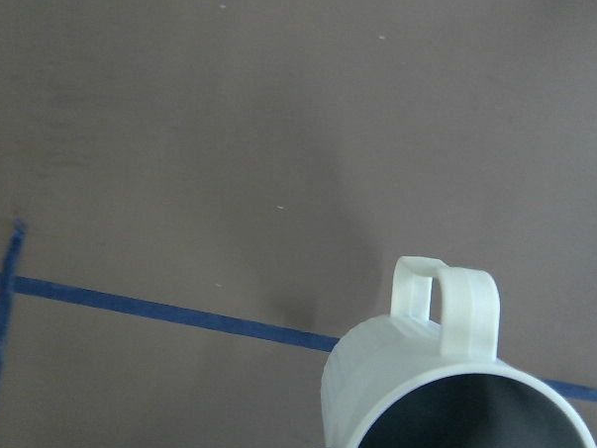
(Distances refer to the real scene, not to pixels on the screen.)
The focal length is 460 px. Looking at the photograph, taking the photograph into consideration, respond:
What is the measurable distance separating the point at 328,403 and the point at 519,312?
0.571ft

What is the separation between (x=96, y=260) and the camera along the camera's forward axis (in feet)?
0.906

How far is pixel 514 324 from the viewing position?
1.001 ft

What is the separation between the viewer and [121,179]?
27.5 centimetres

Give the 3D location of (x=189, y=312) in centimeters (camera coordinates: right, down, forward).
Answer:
(-6.7, 5.4, 28.3)

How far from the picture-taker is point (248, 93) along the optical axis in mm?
279

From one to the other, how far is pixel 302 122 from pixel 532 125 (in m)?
0.150

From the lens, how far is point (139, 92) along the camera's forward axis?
0.273 metres

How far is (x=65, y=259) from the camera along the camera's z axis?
274 mm

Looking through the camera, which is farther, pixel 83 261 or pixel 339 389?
pixel 83 261

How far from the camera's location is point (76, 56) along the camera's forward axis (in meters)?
0.269

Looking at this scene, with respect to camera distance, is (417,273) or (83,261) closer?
(417,273)

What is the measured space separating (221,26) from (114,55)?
2.54 inches

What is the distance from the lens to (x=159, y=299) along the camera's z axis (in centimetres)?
28.1

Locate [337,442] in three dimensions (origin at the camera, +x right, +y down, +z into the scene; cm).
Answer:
(1.4, 7.9, 16.5)

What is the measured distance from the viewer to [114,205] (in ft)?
0.904

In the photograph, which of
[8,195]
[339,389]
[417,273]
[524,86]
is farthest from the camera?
[524,86]

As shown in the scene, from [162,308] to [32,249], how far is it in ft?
0.271

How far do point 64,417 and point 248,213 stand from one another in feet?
0.548

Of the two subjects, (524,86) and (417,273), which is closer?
(417,273)

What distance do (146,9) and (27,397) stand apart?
241mm

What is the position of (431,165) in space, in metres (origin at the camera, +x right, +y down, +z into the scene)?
(0.084, -0.037, 0.293)

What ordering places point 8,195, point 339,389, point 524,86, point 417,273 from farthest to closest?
point 524,86 → point 8,195 → point 417,273 → point 339,389
